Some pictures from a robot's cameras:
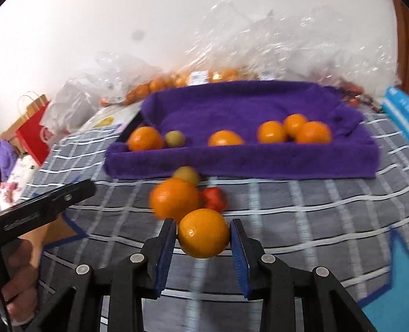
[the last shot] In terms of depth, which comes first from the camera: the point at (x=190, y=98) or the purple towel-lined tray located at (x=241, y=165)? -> the purple towel-lined tray located at (x=241, y=165)
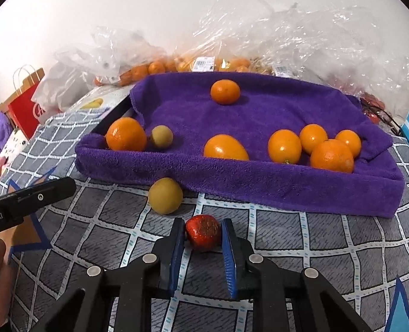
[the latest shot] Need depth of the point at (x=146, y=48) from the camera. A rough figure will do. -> approx. 33 centimeters
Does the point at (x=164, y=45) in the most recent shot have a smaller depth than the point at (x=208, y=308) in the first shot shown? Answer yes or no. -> no
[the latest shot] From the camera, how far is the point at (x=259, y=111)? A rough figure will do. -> approx. 23 centimeters
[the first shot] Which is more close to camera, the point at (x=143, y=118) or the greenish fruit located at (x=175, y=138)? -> the greenish fruit located at (x=175, y=138)
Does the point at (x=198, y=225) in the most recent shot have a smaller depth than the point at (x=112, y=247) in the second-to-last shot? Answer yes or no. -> yes
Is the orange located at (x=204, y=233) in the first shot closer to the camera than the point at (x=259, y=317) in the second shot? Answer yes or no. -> no
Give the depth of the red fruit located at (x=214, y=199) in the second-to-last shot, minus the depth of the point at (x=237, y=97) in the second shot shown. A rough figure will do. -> -9 centimeters
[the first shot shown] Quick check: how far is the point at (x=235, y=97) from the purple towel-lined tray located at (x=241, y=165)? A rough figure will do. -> approx. 20 centimeters
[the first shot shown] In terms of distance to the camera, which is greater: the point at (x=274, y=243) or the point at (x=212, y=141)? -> the point at (x=212, y=141)
